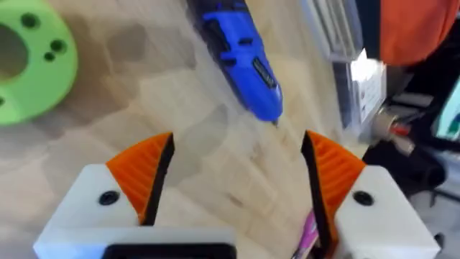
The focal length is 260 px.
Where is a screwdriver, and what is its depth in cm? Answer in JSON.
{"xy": [241, 61], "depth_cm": 25.4}
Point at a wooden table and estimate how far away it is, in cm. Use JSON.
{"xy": [180, 108], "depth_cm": 26.7}
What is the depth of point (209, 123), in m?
0.299
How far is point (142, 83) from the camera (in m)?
0.232
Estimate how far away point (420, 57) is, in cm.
36.7
